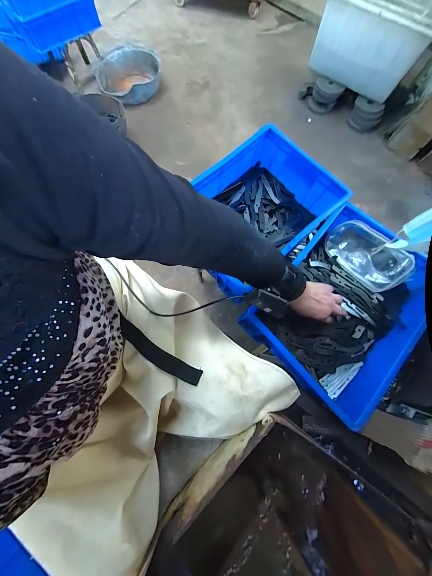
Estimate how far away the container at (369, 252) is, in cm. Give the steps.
Endpoints: (331, 230), (404, 281)
Real size: about 23.1 cm
Size in the image = sqrt((404 - 331)^2 + (281 - 230)^2) = 89 px
Focal length: about 200 px
Depth = focal length * real size / size in the image = 200 * 23.1 / 89 = 51.9 cm
